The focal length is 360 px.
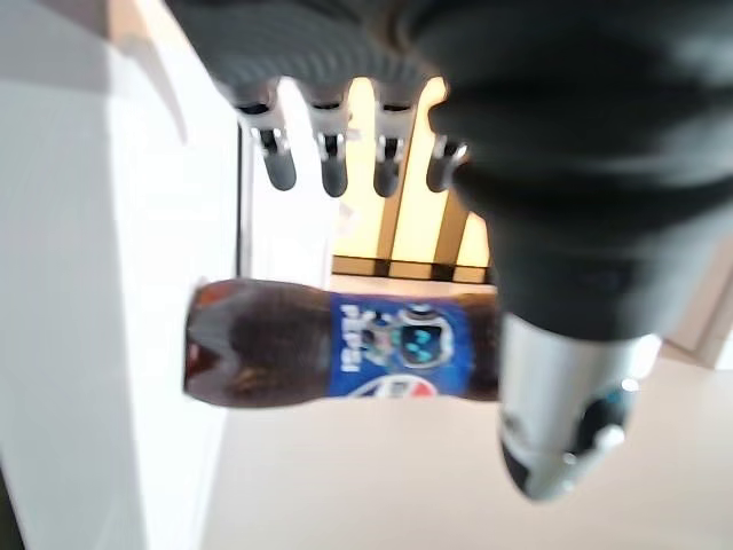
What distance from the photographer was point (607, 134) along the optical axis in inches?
1.90

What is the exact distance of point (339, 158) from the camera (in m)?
0.161

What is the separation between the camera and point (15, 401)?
67 mm

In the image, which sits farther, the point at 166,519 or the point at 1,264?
the point at 166,519

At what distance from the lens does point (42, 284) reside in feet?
0.228

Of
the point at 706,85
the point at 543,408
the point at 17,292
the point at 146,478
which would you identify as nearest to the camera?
the point at 706,85

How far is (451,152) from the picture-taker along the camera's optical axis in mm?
151

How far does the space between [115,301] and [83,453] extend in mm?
39

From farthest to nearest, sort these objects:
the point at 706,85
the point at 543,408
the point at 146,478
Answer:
the point at 146,478 > the point at 543,408 > the point at 706,85

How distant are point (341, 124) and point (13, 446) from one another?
0.131 metres

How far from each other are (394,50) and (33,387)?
95 mm

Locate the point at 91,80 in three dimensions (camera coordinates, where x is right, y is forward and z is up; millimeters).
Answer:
(-60, 75, 45)

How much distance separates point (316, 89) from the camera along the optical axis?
10.2 centimetres

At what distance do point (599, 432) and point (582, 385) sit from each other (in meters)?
0.016

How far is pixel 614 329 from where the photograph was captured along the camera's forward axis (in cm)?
6.8

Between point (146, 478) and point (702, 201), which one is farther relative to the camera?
point (146, 478)

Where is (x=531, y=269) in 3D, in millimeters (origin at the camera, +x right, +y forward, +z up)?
(30, 68, 5)

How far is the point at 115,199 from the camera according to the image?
0.090 meters

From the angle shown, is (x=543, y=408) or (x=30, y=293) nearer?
(x=30, y=293)

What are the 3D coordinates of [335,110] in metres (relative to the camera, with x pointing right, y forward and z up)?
(-0.014, 0.125, 0.064)

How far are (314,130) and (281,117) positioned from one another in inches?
0.71

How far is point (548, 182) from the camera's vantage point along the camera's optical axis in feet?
0.187
